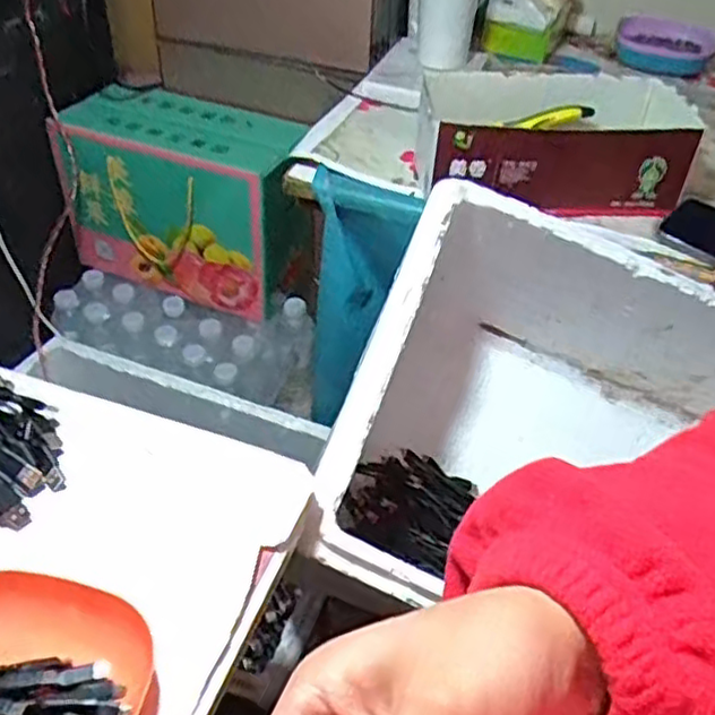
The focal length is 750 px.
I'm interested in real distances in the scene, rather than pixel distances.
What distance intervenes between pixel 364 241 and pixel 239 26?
39.7 cm

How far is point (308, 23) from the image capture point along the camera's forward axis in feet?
3.133

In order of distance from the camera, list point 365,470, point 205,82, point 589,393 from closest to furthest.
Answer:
point 365,470
point 589,393
point 205,82

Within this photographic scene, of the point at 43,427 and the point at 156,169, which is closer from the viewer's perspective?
the point at 43,427

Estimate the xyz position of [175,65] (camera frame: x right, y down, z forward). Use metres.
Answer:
(-0.256, -0.412, 1.058)

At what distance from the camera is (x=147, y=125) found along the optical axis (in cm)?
99.9

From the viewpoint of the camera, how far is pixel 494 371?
0.836 m

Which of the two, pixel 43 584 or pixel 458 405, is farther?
pixel 458 405

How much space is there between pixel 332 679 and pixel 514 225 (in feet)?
1.639

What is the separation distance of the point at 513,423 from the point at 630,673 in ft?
2.108

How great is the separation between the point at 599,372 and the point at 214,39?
2.215 ft

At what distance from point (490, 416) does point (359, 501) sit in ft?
0.754

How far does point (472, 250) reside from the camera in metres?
0.711

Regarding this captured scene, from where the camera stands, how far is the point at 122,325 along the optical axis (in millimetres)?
1085

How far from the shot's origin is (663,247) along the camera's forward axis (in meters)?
0.718

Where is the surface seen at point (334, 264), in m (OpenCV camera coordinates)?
(-0.026, -0.104, 0.840)

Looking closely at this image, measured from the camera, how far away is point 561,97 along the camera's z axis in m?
0.817

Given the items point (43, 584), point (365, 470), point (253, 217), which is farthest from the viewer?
point (253, 217)

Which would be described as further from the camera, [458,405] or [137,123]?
[137,123]

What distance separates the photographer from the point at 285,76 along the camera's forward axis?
959 millimetres

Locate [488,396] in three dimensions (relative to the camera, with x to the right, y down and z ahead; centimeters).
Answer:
(14.8, 4.4, 85.1)

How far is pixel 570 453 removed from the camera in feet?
2.839

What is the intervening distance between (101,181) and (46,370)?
263mm
